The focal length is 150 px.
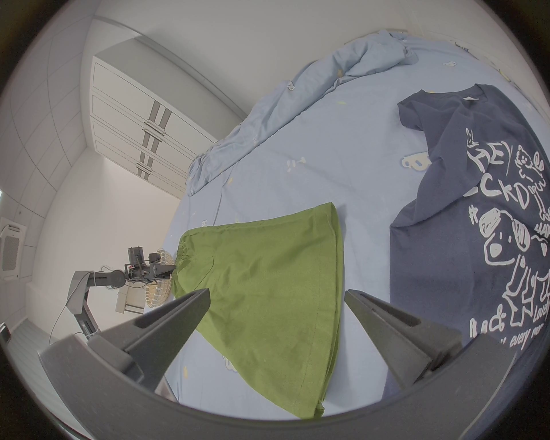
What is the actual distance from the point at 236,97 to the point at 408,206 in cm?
169.5

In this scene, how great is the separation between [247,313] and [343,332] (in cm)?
14.2

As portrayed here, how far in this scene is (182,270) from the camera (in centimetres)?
38.4

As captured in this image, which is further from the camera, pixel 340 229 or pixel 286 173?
pixel 286 173

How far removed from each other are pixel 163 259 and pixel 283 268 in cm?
56.1

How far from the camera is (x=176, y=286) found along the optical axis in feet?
1.297

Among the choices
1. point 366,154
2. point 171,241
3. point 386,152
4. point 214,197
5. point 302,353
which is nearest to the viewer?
point 302,353

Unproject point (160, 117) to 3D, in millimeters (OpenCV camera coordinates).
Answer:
(-975, -877, 904)

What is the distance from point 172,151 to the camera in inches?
49.91

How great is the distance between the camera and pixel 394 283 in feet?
0.386

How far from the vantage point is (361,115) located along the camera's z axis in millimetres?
243

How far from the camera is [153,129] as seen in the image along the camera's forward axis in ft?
3.317

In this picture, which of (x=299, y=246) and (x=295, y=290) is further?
(x=299, y=246)

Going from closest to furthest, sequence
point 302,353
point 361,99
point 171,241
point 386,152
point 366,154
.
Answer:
1. point 302,353
2. point 386,152
3. point 366,154
4. point 361,99
5. point 171,241

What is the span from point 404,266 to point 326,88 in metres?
0.540

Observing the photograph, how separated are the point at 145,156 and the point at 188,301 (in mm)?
2118

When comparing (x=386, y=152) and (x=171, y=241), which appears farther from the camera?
(x=171, y=241)

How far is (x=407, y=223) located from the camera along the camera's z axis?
0.400 feet

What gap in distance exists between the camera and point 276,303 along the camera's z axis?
193 millimetres

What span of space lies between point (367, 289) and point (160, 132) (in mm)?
1742

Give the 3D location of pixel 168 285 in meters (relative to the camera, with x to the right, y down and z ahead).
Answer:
(-0.424, 0.261, 0.484)

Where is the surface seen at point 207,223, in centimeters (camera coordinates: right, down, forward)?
(-24.3, 1.1, 50.6)

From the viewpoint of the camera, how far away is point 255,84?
106.2 cm
